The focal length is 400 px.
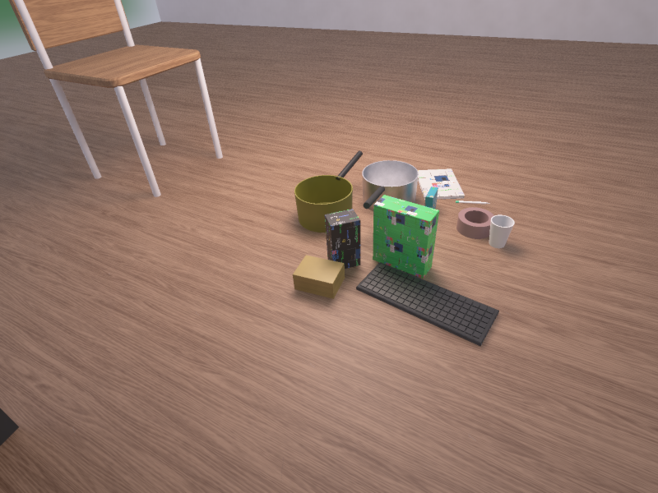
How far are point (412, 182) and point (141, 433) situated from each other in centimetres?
106.6

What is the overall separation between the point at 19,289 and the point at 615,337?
165.5 centimetres

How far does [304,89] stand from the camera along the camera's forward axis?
2.655 m

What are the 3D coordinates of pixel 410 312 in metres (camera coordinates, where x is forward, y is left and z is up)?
(1.062, -0.213, -0.174)

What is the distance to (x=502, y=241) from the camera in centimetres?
124.4

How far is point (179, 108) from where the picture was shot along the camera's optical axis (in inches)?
97.91

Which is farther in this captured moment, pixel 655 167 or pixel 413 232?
pixel 655 167

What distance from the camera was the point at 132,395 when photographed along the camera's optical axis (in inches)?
36.17

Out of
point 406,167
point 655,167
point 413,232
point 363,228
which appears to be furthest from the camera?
point 655,167

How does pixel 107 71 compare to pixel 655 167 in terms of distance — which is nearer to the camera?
pixel 107 71

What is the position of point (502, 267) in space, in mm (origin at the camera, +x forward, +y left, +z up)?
(1193, -513, -62)

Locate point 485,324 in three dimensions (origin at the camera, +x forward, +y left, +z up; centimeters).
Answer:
(100.4, -38.9, -19.5)

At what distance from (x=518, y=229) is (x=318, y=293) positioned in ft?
2.328

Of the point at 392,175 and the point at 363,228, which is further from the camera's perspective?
the point at 392,175

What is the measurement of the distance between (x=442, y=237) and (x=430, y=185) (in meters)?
0.321

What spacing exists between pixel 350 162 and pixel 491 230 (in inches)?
21.89

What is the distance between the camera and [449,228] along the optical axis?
1358 mm

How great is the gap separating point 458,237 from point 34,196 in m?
1.707

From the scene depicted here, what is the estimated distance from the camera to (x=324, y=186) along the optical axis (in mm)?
1489

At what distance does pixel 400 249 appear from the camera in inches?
45.66

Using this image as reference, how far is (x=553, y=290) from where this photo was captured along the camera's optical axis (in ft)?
3.637

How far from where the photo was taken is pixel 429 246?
1.122 meters

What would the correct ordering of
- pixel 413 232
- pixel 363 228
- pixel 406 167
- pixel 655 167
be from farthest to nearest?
pixel 655 167
pixel 406 167
pixel 363 228
pixel 413 232
